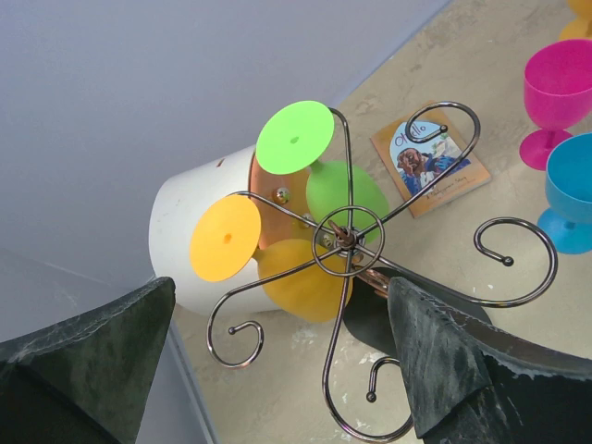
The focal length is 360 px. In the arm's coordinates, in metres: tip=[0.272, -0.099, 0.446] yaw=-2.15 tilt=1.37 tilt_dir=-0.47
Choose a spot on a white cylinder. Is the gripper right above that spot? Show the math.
White cylinder: at (190, 191)
Where the gripper would land: (433, 381)
Gap right in the picture ≈ -0.234 m
Gap up in the picture ≈ 0.220 m
Picture right, in the arm's axes = (cos(yaw), sin(yaw)) = (cos(-2.15), sin(-2.15)) = (-0.547, -0.837)
Picture up, in the arm's axes = (-sin(yaw), cos(yaw)) = (0.837, -0.547)
Move = gap right × picture right + gap up × picture up = -0.234 × (-0.547, -0.837) + 0.220 × (0.837, -0.547) = (0.312, 0.076) m
New position = tip + move = (0.272, -0.099) + (0.312, 0.076) = (0.584, -0.023) m
Distance to move = √(0.312² + 0.076²) = 0.321 m
Lined up (within 0.02 m)? 0.321 ≥ 0.02, so no
